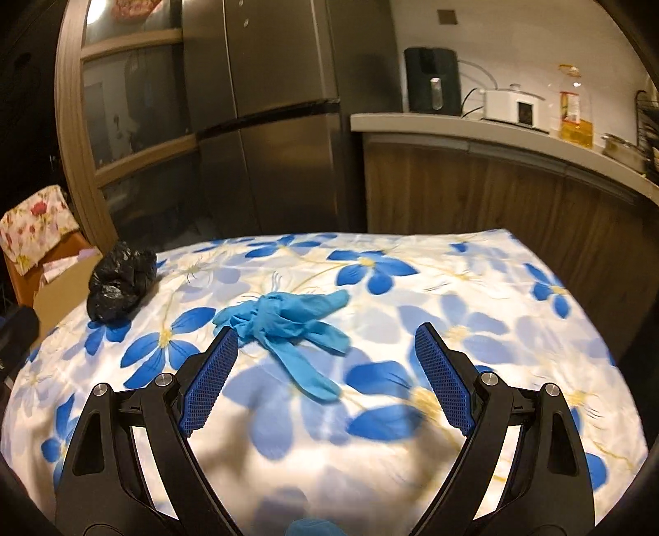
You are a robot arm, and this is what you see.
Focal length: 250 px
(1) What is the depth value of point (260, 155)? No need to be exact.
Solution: Maybe 76 cm.
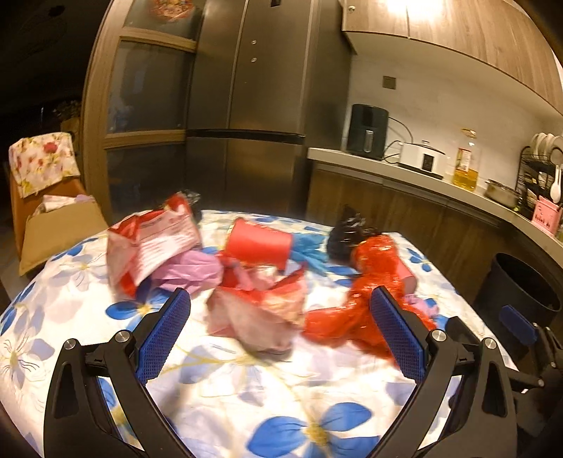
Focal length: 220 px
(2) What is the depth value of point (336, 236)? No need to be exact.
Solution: Maybe 34 cm.
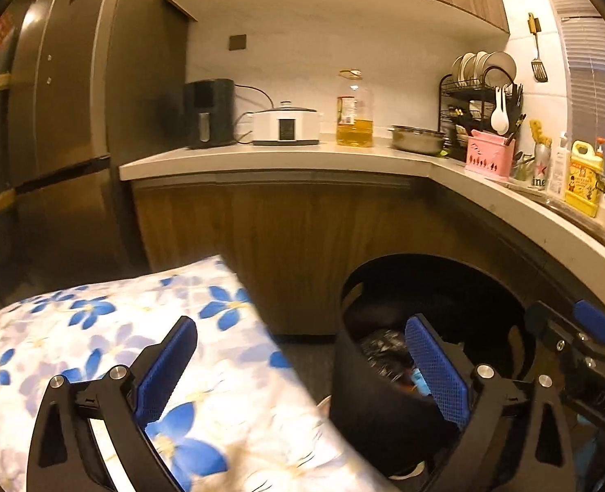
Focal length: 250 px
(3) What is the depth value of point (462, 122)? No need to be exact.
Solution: Maybe 91 cm.
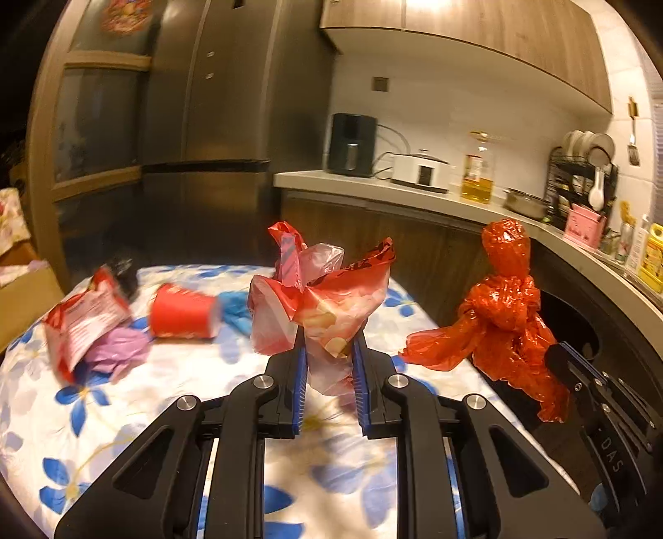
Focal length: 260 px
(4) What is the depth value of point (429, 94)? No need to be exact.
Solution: Maybe 106 cm.
